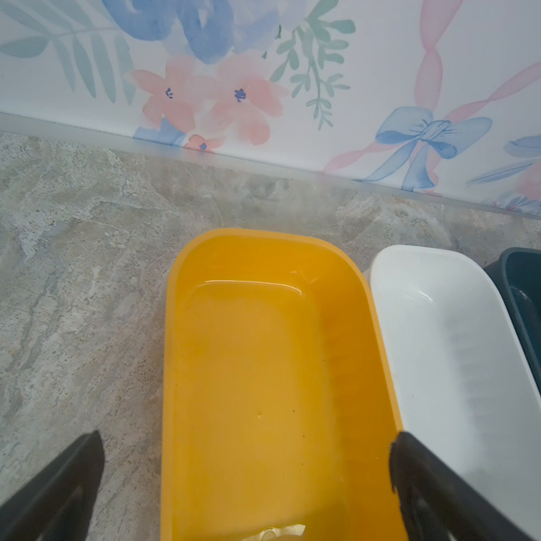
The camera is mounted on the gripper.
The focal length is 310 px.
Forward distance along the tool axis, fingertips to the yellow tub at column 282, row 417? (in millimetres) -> 116
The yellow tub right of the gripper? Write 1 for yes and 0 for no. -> 1
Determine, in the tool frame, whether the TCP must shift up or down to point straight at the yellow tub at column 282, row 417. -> down
